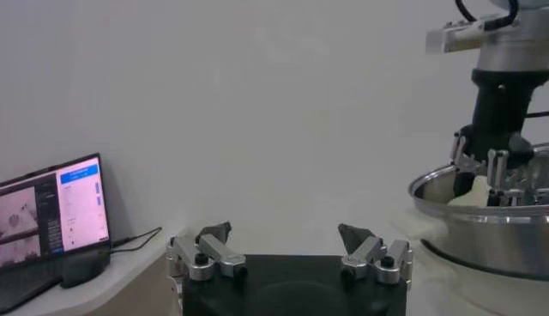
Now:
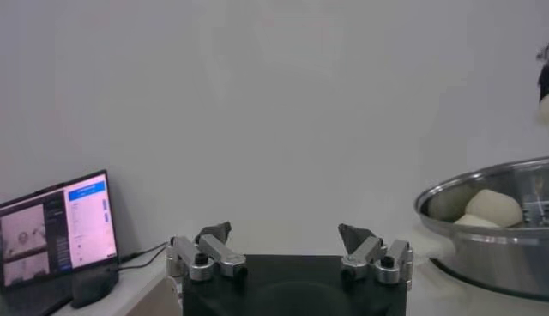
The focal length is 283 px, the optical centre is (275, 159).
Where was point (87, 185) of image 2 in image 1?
[79, 167]
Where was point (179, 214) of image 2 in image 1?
[173, 199]
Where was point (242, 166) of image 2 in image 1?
[237, 151]
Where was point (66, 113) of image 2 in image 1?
[59, 95]
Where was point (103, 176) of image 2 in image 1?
[96, 159]
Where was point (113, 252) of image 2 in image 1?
[106, 235]
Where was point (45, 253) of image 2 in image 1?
[37, 236]
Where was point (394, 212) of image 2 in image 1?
[388, 200]
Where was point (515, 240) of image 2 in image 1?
[508, 218]
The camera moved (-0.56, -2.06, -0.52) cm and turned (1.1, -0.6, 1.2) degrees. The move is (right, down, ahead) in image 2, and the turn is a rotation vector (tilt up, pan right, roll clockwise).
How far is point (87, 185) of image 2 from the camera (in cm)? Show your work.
Match in image 1: (79, 167)
Lens distortion: small
With the camera's turn undone = (79, 167) rotated by (-1.1, 0.6, -1.2) degrees = (83, 176)
Parallax in y = 176 - 185 = -9 px, too small to triangulate
Depth by eye ≈ 76.7 cm
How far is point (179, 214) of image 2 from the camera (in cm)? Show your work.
Match in image 1: (173, 199)
Lens distortion: small
With the camera's turn undone = (173, 199) rotated by (-1.1, 0.6, -1.2) degrees = (177, 206)
Parallax in y = 206 - 214 = -8 px, too small to triangulate
Depth by eye ≈ 77.0 cm
